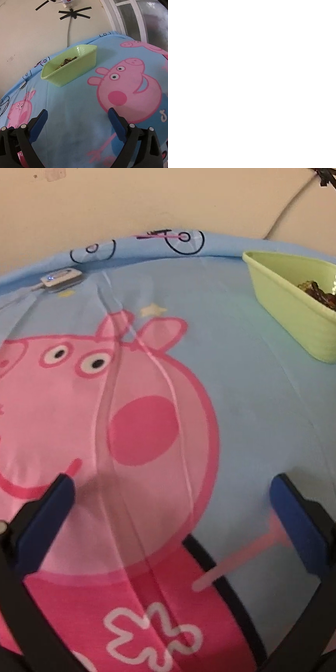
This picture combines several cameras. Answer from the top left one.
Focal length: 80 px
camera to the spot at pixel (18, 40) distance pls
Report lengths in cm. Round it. 32 cm
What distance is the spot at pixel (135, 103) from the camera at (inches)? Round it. 4 in
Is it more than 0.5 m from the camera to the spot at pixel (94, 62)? no
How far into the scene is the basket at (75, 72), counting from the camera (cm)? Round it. 20 cm
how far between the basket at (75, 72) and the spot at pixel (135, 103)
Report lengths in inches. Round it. 6 in
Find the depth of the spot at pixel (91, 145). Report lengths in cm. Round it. 9 cm
